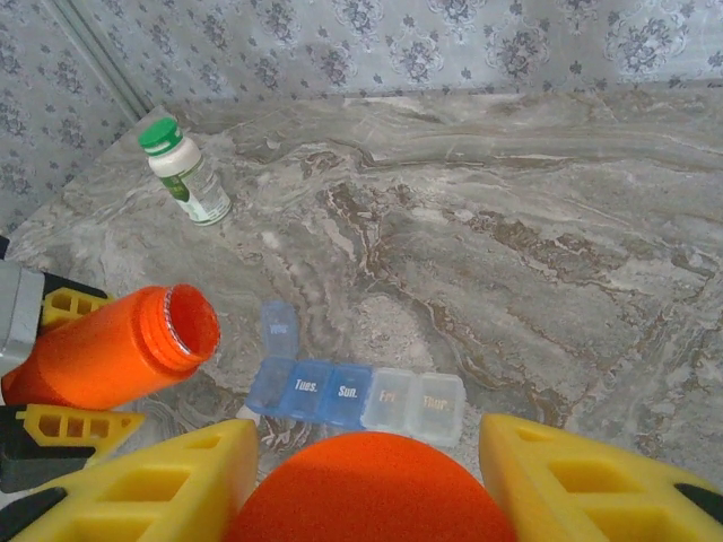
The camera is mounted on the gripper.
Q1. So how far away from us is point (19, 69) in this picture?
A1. Roughly 648 millimeters

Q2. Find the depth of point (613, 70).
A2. Roughly 438 millimeters

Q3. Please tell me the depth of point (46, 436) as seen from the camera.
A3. Roughly 205 millimeters

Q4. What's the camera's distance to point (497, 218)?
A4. Roughly 368 millimeters

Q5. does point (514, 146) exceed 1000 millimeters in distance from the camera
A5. No

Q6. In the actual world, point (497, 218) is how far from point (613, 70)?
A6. Roughly 221 millimeters

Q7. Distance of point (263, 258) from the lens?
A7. Roughly 422 millimeters

